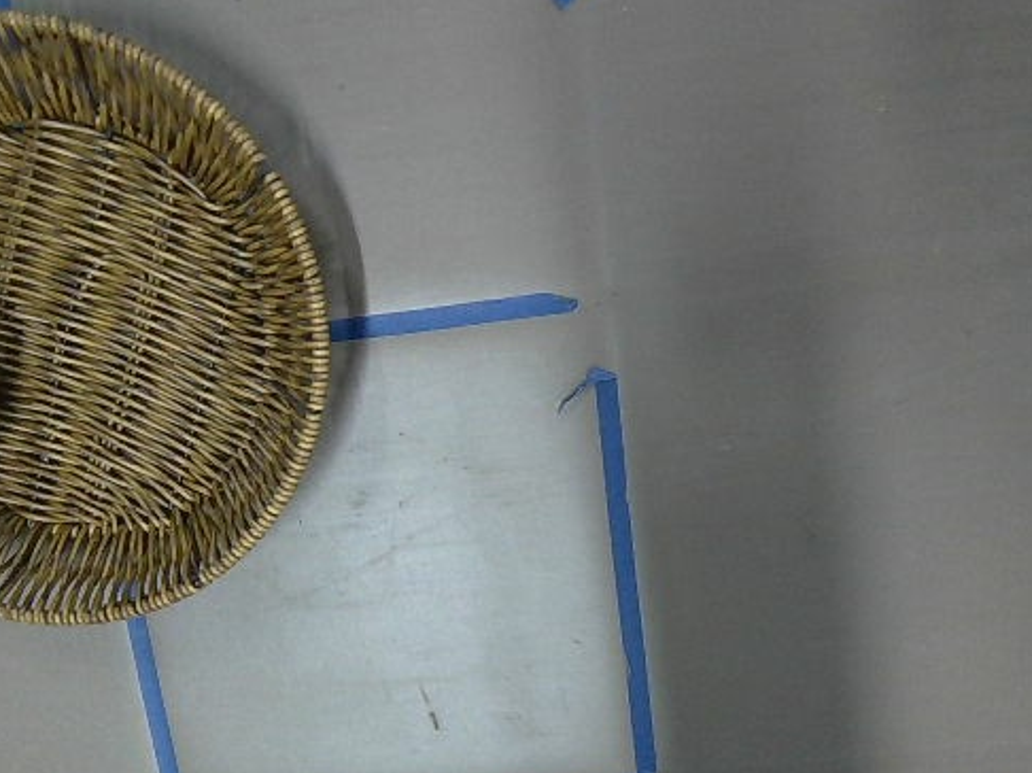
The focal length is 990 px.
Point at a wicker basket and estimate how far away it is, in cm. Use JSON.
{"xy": [60, 198], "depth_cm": 42.3}
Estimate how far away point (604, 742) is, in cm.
48.1
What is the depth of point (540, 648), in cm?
47.1
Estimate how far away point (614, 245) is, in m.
0.426
